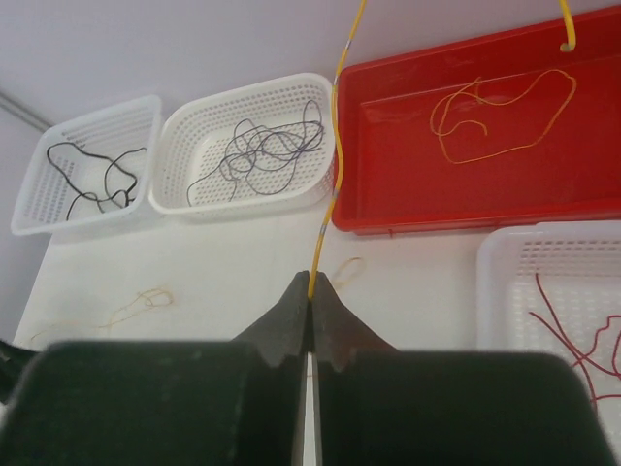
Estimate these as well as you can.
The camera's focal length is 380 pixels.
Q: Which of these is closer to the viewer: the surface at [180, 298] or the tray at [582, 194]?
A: The tray at [582, 194]
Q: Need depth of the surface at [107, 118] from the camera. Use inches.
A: ~31.9 in
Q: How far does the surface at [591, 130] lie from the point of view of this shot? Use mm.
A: ~522 mm
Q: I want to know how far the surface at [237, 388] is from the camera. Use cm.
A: ~3.3 cm
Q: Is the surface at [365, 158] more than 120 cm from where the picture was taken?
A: No
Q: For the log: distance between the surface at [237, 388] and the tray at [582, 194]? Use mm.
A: ~594 mm
